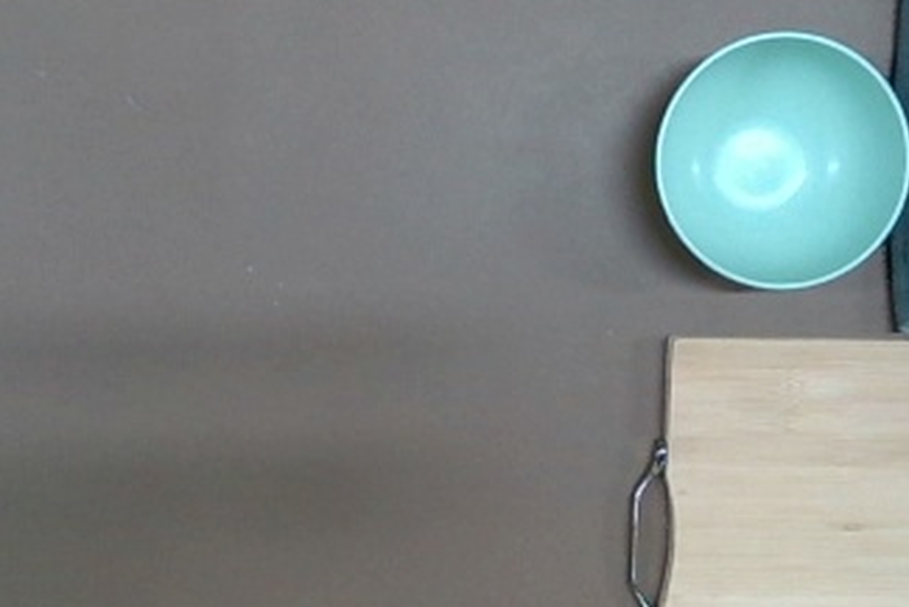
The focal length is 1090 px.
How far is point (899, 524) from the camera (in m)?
0.611
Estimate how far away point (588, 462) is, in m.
0.621
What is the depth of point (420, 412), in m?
0.621
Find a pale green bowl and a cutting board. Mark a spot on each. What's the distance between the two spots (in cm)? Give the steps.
Pale green bowl: at (784, 146), depth ≈ 59.5 cm
Cutting board: at (896, 552), depth ≈ 61.2 cm
Difference in the image plane ≈ 23.9 cm
Depth difference = 61.2 − 59.5 = 1.7 cm
Distance = √(difference in the image plane² + depth difference²) = √(23.9² + 1.7²) = 24.0 cm
